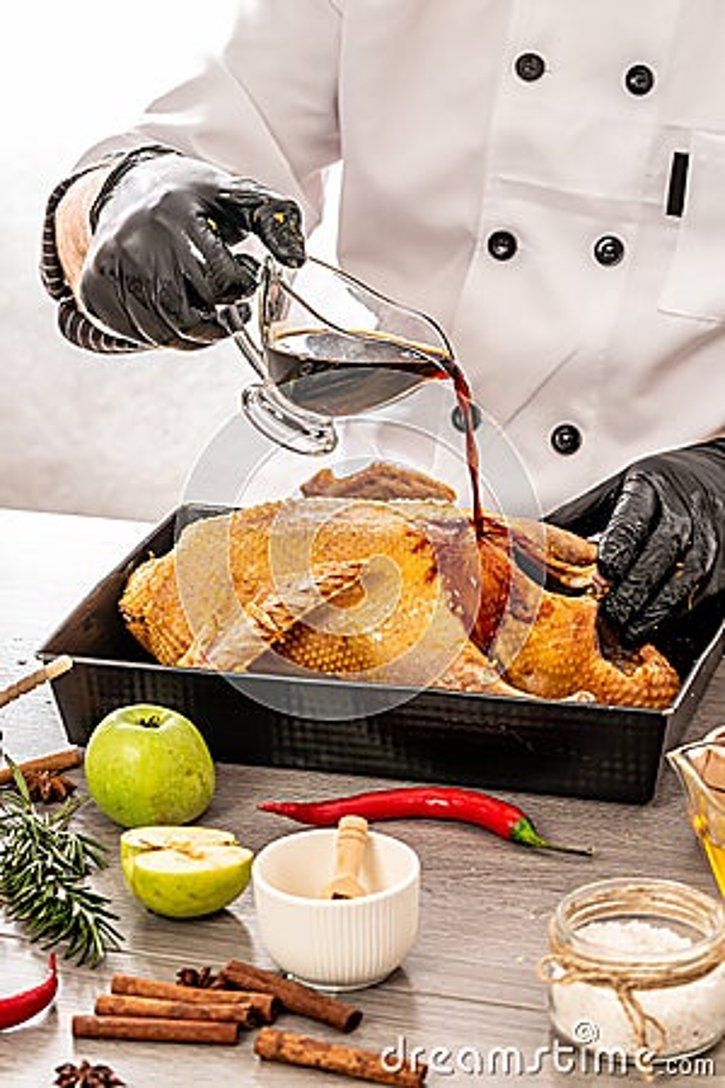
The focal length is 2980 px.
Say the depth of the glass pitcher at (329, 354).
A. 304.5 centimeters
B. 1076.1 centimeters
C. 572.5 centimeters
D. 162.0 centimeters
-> D.
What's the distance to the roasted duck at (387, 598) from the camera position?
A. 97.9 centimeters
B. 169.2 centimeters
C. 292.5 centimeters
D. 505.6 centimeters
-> B.
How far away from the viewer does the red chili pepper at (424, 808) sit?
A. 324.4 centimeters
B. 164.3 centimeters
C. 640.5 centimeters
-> B.
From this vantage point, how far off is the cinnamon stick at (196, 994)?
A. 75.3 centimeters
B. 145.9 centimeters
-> B.
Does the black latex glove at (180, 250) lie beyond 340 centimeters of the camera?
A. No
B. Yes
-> A.
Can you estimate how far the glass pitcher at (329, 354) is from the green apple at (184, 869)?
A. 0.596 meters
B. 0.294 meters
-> B.
